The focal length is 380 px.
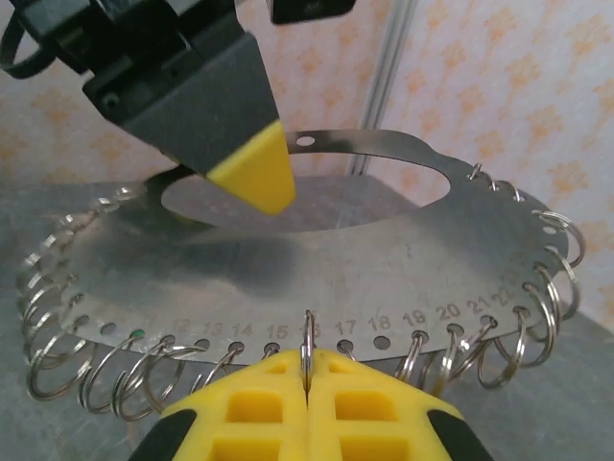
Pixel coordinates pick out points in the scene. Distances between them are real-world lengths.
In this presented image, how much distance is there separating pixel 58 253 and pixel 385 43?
2.671 ft

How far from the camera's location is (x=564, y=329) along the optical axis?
19.45 inches

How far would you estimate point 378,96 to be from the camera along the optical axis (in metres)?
0.839

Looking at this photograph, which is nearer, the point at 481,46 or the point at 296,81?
the point at 481,46

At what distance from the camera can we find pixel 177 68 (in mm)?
139

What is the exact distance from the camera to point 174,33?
0.137 metres

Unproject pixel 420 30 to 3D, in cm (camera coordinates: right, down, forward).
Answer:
(22.5, -40.4, 76.3)

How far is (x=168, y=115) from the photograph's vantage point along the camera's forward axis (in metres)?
0.137

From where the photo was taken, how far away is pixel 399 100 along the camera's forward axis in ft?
2.702

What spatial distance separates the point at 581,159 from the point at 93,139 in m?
0.756

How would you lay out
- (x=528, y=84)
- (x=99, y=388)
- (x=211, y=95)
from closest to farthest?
(x=211, y=95)
(x=99, y=388)
(x=528, y=84)

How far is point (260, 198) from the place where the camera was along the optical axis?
0.154 m

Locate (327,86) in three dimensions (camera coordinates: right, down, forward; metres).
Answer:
(0.035, -0.295, 0.787)

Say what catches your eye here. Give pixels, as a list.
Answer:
- plate [384,279]

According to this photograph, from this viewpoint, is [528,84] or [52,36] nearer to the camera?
[52,36]

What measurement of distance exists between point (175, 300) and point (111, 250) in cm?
3.6

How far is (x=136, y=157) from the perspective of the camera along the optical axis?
0.654 metres
